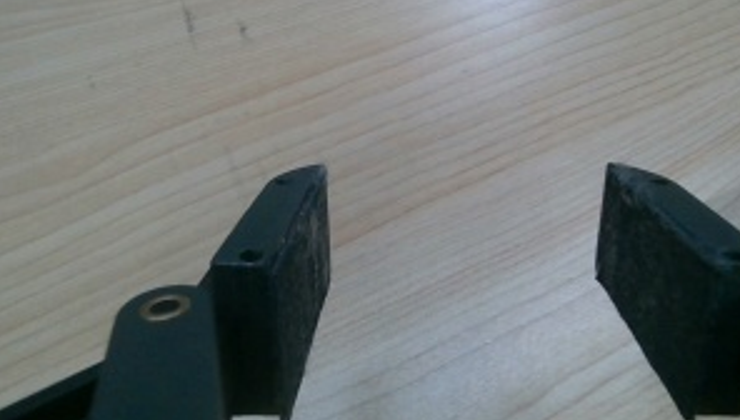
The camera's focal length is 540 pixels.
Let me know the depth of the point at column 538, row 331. around 15.1 centimetres
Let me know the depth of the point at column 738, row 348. around 6.9 centimetres
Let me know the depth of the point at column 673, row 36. around 21.0 centimetres
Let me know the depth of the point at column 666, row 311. around 7.9 centimetres
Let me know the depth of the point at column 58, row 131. around 20.9 centimetres
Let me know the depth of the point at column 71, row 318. around 16.6 centimetres
